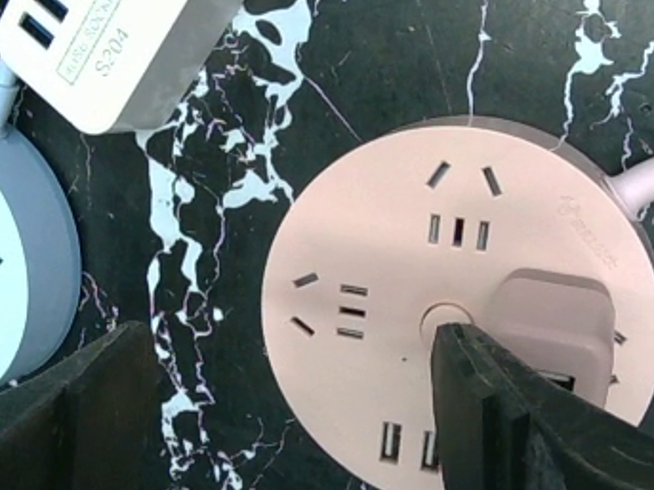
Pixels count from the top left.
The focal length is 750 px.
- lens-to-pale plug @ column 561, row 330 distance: 14.6 cm
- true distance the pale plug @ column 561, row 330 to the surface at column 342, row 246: 7.3 cm
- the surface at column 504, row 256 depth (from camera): 19.0 cm
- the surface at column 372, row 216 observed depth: 20.0 cm
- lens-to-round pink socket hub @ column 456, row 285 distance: 19.6 cm
